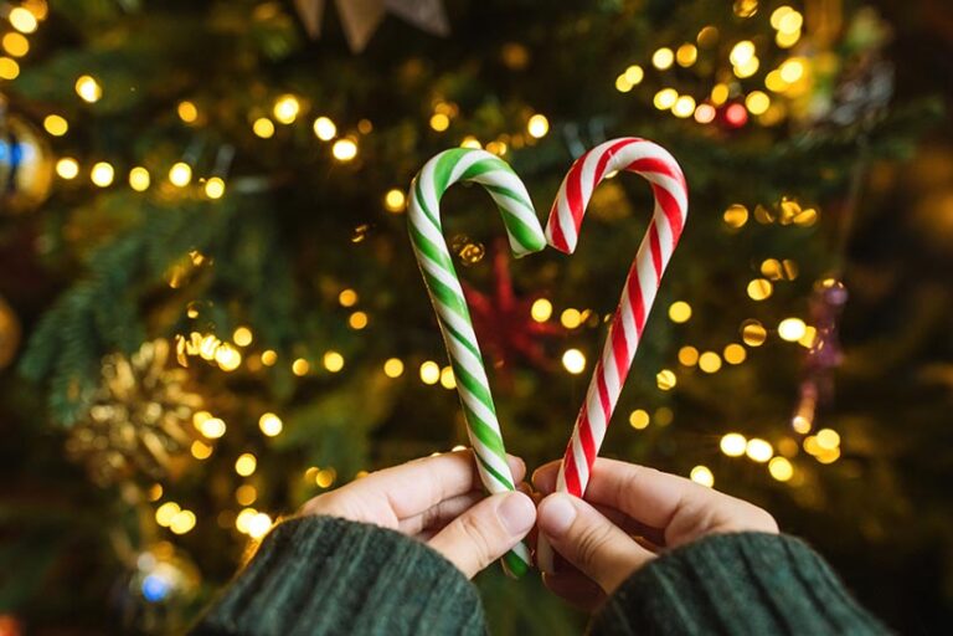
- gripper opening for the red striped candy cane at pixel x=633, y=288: 4.1 cm
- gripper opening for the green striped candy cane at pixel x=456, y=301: 4.2 cm
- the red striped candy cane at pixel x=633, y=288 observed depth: 36.9 cm
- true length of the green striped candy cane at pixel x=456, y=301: 14.4 cm
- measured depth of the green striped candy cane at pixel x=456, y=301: 36.5 cm
